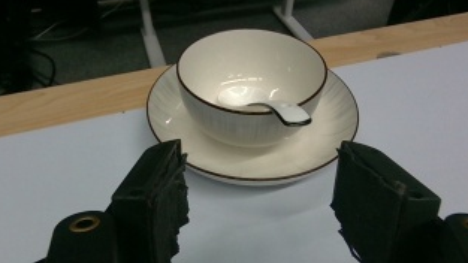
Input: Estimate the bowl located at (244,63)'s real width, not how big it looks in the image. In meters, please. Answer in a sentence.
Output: The breadth of the bowl located at (244,63) is about 0.106 m.
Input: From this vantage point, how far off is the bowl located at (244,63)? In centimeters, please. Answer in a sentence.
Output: The z-distance from the camera to the bowl located at (244,63) is 29.1 cm.
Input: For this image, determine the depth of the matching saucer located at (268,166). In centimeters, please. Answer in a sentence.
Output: The depth of the matching saucer located at (268,166) is 26.3 cm.
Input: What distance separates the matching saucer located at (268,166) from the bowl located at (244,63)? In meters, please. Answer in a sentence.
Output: The estimated distance from the bowl located at (244,63) to the matching saucer located at (268,166) is 0.098 m.
